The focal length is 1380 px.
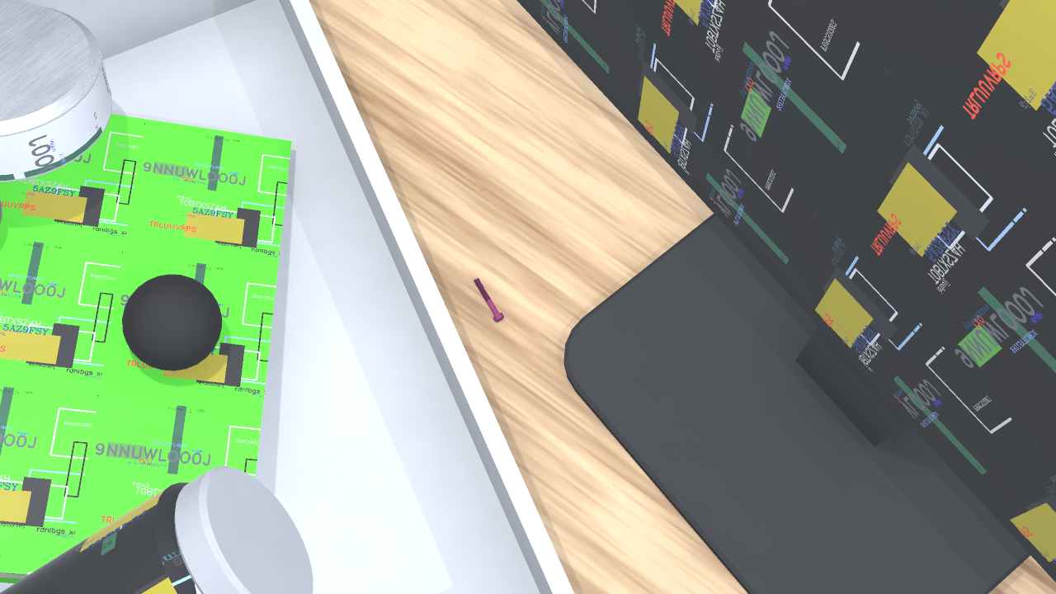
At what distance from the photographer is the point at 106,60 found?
0.73 meters

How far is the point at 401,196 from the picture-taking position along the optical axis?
2.311 ft

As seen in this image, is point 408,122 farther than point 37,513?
Yes

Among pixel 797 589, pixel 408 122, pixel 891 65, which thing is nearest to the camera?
pixel 891 65

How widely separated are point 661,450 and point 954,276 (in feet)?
0.76

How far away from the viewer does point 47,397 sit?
1.976 feet

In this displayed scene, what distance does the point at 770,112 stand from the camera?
484mm

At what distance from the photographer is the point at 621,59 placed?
1.866 ft

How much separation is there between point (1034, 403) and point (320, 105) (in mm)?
402

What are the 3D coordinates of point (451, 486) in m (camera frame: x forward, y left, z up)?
(0.656, 0.036, -0.090)

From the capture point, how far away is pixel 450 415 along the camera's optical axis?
666 mm

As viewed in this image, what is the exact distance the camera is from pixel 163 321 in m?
0.59

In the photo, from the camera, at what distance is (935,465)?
0.65 metres

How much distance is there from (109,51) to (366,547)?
0.968 ft

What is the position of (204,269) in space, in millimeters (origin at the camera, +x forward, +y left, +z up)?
(650, 153, 13)

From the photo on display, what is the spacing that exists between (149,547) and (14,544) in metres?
0.11

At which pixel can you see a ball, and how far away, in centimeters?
[172,322], 59.0 centimeters

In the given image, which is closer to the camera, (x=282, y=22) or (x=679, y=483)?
(x=679, y=483)
